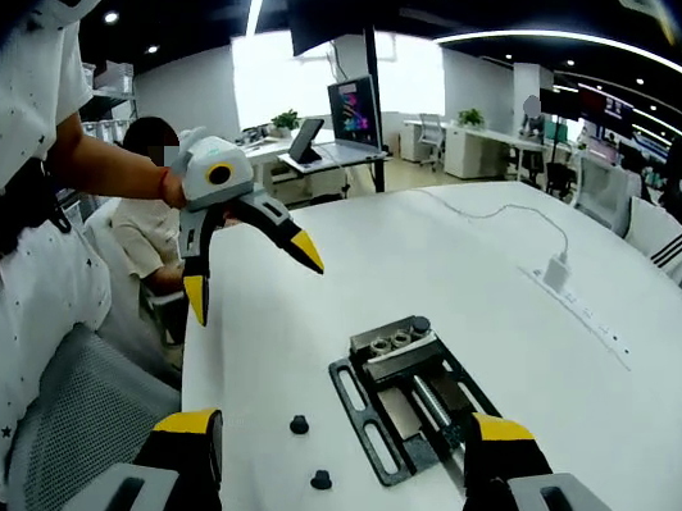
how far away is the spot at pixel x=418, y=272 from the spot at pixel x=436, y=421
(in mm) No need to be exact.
275 mm

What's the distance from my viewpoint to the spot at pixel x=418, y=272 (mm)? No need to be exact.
438 mm

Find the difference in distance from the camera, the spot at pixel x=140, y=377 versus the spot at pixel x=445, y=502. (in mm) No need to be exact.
76 mm

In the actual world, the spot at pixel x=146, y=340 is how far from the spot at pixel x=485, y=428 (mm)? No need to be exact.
404 mm

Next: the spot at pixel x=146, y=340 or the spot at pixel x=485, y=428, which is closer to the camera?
the spot at pixel x=485, y=428

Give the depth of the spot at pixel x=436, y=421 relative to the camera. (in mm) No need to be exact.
192 mm

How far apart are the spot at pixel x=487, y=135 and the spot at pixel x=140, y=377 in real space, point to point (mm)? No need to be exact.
3731 mm

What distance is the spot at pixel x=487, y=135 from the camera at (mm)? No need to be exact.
2834 mm

